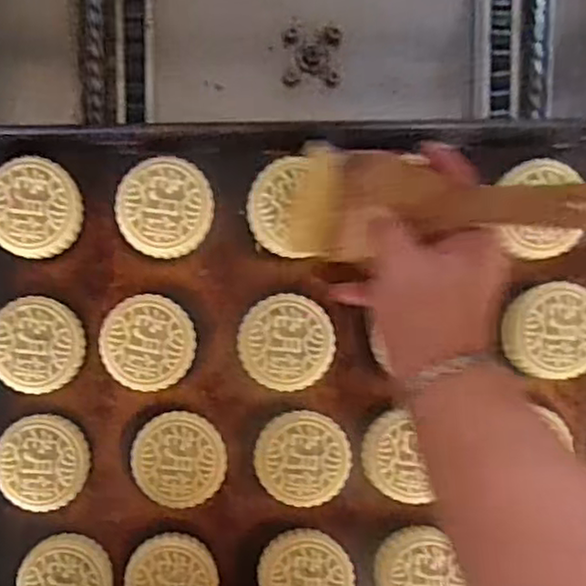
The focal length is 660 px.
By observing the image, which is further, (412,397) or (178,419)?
(178,419)

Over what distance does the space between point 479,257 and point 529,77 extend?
0.24 meters

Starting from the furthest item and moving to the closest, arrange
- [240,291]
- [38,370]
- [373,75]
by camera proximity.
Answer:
[373,75], [240,291], [38,370]

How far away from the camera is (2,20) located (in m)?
0.59

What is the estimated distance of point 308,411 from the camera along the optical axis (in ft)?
1.65

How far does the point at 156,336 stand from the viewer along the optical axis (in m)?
0.48

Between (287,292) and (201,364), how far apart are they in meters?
0.09

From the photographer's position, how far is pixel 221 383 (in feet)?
1.69

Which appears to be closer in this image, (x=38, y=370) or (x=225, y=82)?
(x=38, y=370)

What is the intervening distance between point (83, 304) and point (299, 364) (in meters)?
0.17

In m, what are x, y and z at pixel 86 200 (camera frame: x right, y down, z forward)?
(-0.163, -0.068, 0.504)

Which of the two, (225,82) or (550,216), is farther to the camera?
(225,82)

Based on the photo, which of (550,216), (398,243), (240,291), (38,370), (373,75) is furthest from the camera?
(373,75)

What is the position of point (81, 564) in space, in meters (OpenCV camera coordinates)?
(-0.161, 0.207, 0.456)

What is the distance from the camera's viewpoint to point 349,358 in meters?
0.52

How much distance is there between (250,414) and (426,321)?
0.581 feet

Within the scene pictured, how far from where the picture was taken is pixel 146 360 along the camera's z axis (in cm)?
47.7

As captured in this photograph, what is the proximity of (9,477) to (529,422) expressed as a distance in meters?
0.35

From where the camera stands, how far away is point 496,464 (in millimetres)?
354

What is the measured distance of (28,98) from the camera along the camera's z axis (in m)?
0.62

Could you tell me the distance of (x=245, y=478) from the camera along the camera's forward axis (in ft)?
1.66

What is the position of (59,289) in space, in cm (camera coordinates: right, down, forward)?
(-18.3, -0.1, 49.3)

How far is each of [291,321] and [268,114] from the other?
0.570 ft
